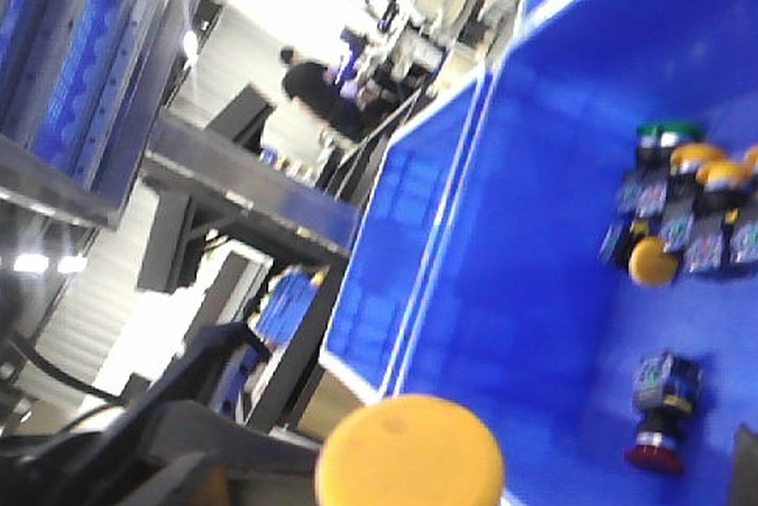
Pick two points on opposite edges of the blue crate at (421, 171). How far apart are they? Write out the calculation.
Real size ≈ 31.6 cm
Edges: (351, 386), (443, 102)
Size in pixels = √((443 - 351)² + (386 - 102)²) = 299 px
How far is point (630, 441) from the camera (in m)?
0.561
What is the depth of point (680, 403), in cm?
50.0
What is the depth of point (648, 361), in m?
0.531
